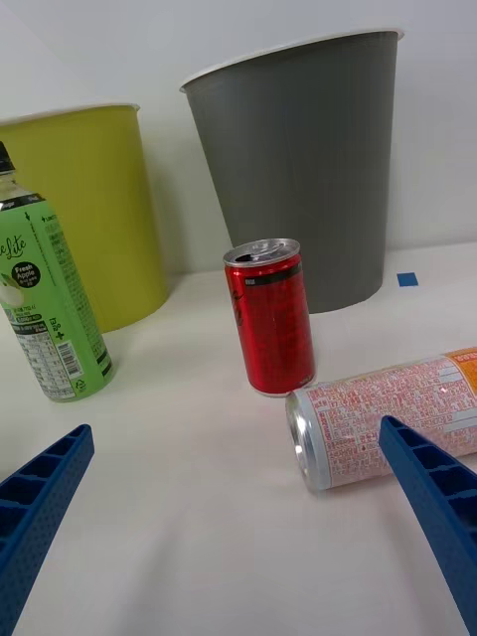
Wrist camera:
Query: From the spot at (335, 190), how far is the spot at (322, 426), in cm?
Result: 23.3 cm
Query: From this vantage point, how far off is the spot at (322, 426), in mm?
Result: 185 mm
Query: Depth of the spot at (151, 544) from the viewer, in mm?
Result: 198 mm
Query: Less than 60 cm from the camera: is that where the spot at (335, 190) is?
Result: yep
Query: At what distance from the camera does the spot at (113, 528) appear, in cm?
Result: 21.1 cm
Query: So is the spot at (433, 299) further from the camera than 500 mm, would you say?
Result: nope
